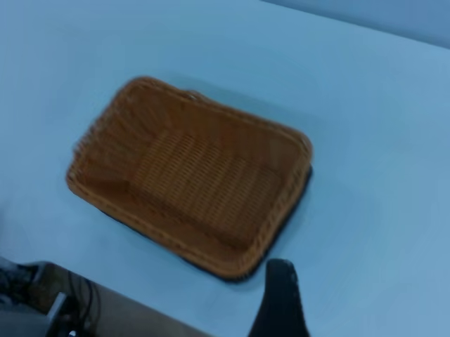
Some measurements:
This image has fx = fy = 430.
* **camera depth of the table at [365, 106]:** 67 centimeters.
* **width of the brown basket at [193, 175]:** 20 centimeters.
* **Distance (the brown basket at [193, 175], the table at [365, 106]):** 29 centimeters.
